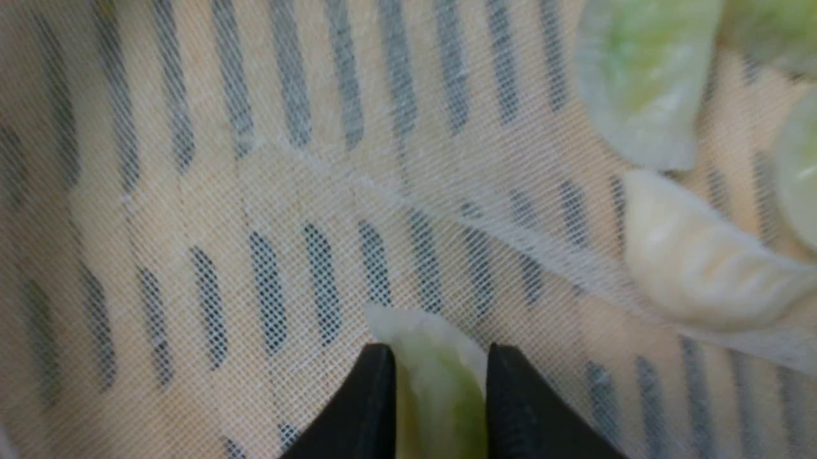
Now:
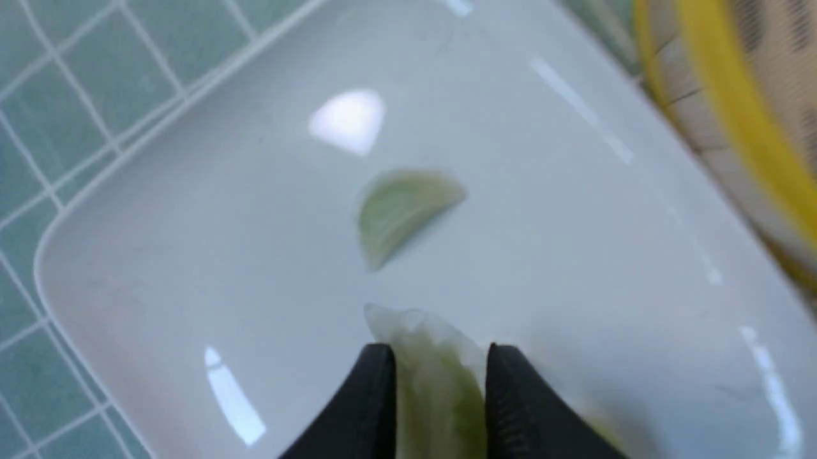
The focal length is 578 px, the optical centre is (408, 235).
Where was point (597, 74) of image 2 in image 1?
out of view
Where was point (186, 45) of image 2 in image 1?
out of view
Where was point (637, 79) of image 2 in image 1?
out of view
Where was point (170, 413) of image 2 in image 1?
out of view
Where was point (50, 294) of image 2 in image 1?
out of view
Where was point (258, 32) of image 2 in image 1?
out of view
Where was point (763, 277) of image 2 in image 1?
out of view
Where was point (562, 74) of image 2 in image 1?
out of view
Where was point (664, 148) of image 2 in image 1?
out of view
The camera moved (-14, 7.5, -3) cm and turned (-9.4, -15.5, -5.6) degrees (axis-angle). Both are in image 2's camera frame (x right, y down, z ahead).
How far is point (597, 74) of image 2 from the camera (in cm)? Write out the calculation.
In image 1: out of view, so can't triangulate
Depth by eye ≈ 19.5 cm
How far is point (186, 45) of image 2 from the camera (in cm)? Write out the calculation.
In image 1: out of view, so can't triangulate
Depth by eye ≈ 22.5 cm
